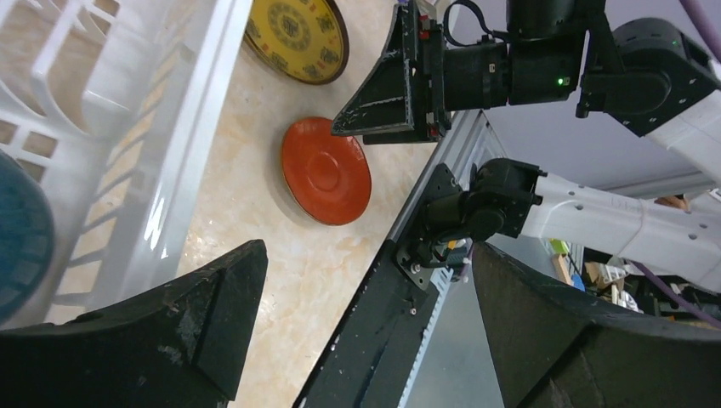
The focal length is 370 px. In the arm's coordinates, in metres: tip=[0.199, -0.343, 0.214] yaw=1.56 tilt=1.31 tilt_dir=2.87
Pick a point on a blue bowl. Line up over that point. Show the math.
Blue bowl: pixel (25, 214)
Where the gripper would land: (191, 289)
Error right in the image ≈ -0.106 m
Error up in the image ≈ 0.023 m
Image right, in the arm's axes = (cos(yaw), sin(yaw)) = (cos(1.56), sin(1.56)) = (0.011, 1.000)
Image up, in the arm's axes = (-sin(yaw), cos(yaw)) = (-1.000, 0.011)
Move = error right × image right + error up × image up = -0.106 × (0.011, 1.000) + 0.023 × (-1.000, 0.011) = (-0.024, -0.106) m
New position = tip + move = (0.199, -0.343) + (-0.024, -0.106) = (0.175, -0.449) m
Distance to move = √((-0.024)² + (-0.106)²) = 0.109 m
Lined up already (within 0.02 m)? 0.109 ≥ 0.02, so no
